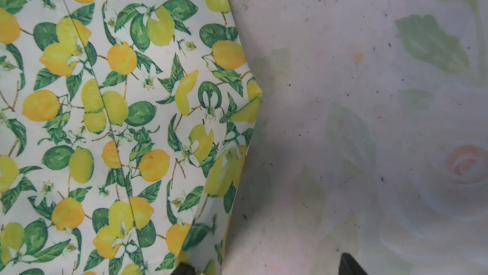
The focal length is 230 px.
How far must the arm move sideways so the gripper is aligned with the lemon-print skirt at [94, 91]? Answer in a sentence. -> The side offset from the fingertips to the lemon-print skirt at [94, 91] works out to 12.3 cm left.
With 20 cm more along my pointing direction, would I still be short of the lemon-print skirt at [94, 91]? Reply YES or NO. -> NO
